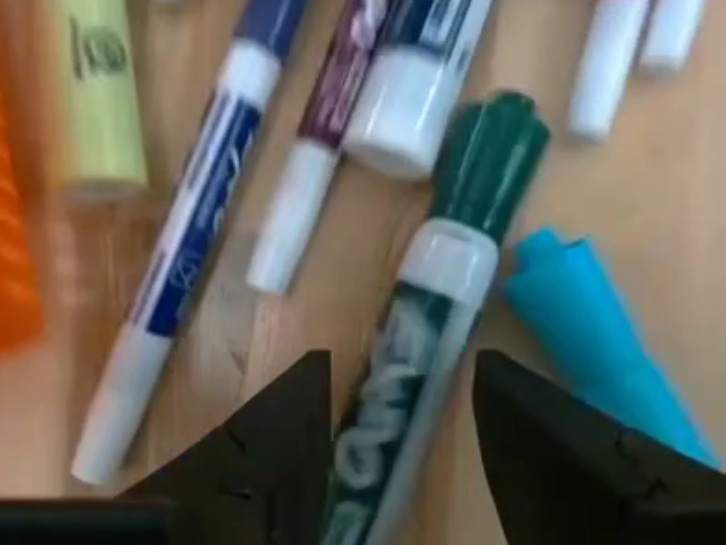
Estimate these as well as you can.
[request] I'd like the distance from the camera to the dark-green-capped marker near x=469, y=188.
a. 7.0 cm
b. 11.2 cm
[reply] b
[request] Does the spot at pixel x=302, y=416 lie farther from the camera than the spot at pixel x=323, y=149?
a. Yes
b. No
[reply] b
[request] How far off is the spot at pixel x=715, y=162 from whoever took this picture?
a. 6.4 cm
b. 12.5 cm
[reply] b
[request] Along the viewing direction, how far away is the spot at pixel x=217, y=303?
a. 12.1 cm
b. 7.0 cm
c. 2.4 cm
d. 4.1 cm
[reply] a
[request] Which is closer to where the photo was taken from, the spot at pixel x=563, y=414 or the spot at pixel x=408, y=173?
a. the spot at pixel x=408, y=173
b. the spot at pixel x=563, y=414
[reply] b
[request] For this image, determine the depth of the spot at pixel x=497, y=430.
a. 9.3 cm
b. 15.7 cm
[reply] a
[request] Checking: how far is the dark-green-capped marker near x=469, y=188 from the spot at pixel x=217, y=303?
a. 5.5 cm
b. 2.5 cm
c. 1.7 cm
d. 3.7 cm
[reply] a
